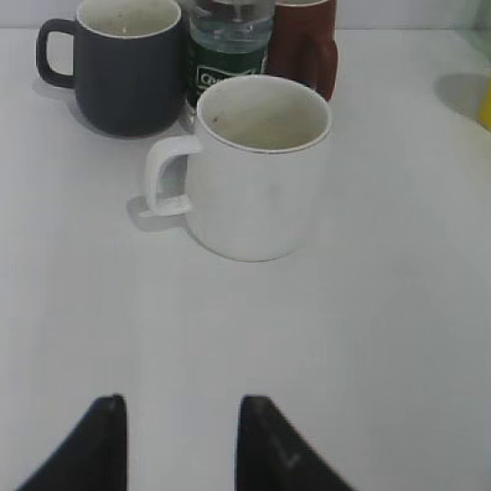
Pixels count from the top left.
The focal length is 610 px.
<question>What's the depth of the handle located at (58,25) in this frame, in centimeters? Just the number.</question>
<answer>47.0</answer>
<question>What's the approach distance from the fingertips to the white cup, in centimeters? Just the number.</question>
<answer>24.8</answer>
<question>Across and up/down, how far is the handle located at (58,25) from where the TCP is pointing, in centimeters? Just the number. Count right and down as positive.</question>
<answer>[-8.9, -8.7]</answer>
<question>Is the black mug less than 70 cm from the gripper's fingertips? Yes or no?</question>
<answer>Yes.</answer>
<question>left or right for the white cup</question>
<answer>right</answer>
